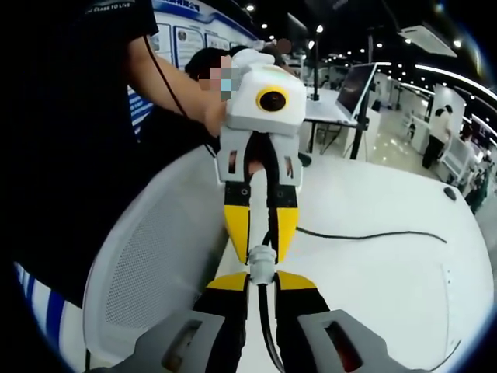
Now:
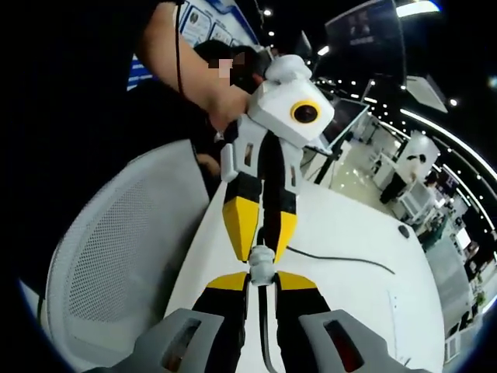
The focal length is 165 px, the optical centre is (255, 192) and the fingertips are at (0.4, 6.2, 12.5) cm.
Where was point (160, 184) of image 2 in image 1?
[186, 191]
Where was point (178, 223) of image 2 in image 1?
[214, 222]
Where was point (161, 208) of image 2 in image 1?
[192, 212]
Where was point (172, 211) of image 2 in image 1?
[205, 212]
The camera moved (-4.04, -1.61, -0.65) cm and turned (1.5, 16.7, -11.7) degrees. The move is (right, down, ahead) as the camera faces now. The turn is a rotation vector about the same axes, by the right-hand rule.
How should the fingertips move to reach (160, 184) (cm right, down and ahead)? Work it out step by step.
Same point in image 1: (186, 191)
Lens distortion: too large to triangulate
Estimated depth ~ 25.7 cm
Right of the camera ~ -16.9 cm
Down from the camera ~ -1.5 cm
Offset = (right, down, depth) - fingertips = (-16.9, -1.5, 25.7) - (0.4, 6.2, 12.5) = (-17.3, -7.7, 13.2) cm
Between the fingers? no
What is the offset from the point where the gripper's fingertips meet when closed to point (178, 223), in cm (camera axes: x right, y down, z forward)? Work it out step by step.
Same point in image 1: (214, 222)
Lens distortion: too large to triangulate
Estimated depth ~ 29.9 cm
Right of the camera ~ -15.3 cm
Down from the camera ~ 6.1 cm
Offset = (right, down, depth) - fingertips = (-15.3, 6.1, 29.9) - (0.4, 6.2, 12.5) = (-15.7, -0.1, 17.4) cm
Between the fingers? no
